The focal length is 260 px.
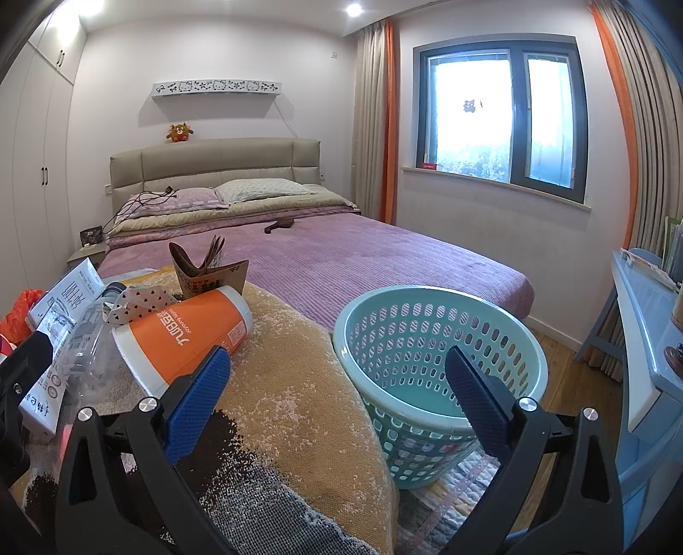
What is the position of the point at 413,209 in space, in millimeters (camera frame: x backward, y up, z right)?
(-2236, 608, 642)

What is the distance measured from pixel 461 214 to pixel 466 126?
755mm

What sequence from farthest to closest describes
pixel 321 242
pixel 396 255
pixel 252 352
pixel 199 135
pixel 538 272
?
pixel 199 135
pixel 538 272
pixel 321 242
pixel 396 255
pixel 252 352

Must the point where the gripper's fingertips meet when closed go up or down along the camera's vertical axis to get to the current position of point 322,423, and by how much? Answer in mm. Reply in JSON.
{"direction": "down", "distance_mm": 62}

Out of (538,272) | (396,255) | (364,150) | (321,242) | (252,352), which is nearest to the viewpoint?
(252,352)

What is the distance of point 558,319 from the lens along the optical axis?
1312 millimetres

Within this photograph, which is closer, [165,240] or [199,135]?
[165,240]

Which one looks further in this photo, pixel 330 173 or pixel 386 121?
pixel 330 173

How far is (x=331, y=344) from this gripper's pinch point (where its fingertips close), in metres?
0.127

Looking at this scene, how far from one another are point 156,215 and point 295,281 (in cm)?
109.1

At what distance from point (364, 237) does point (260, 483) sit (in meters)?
1.276

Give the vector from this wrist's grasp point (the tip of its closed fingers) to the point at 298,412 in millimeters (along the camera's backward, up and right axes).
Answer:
(-37, -58, -31)

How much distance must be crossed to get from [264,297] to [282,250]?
31.49 inches

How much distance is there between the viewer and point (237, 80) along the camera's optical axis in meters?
1.648

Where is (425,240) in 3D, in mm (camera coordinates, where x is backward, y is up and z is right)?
(-1364, 200, 456)

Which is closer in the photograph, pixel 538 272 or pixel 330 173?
pixel 538 272

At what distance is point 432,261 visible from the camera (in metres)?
1.054

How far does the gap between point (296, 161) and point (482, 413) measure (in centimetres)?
244.0

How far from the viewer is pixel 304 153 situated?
2.225 meters

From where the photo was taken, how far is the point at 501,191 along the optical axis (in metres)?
1.526

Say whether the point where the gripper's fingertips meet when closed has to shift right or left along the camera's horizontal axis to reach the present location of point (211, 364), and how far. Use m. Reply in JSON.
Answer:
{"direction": "left", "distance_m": 0.052}

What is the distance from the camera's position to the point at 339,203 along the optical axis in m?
1.914

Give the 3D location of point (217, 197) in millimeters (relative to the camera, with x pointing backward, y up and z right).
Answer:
(-1466, 504, -774)

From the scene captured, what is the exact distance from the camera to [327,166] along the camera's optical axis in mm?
2528

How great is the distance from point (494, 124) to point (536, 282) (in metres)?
1.210

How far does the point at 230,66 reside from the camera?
158.3 centimetres

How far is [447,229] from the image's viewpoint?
198.1cm
